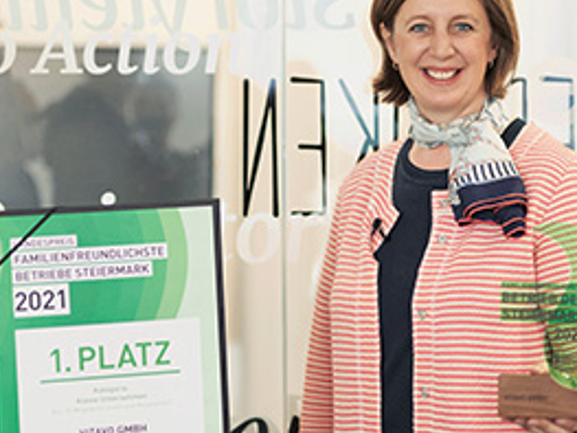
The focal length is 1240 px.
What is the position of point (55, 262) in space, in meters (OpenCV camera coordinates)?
(-0.40, 0.08, 2.14)

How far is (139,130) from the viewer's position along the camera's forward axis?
2932 mm

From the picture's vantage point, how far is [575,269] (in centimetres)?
191

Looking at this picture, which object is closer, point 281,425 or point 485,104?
point 485,104

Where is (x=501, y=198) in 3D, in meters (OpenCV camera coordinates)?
(0.33, -0.03, 1.91)

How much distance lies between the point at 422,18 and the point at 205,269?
573 millimetres

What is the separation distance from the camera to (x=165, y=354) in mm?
2168

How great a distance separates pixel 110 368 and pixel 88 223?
0.83 feet

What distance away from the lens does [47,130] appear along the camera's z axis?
116 inches

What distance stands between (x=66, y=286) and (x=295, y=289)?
0.86 metres

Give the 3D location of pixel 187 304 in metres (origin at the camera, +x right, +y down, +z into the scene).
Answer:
(-0.18, 0.15, 2.18)

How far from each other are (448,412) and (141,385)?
560 mm

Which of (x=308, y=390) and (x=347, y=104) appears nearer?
(x=308, y=390)

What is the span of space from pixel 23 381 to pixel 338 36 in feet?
3.98

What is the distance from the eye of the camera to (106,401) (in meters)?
2.14

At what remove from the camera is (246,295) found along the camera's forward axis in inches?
114

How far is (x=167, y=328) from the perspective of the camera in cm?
217

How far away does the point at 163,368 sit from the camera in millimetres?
2163

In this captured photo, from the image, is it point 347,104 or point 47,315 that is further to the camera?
point 347,104

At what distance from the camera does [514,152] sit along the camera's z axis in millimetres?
2018

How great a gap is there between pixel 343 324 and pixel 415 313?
0.15 meters
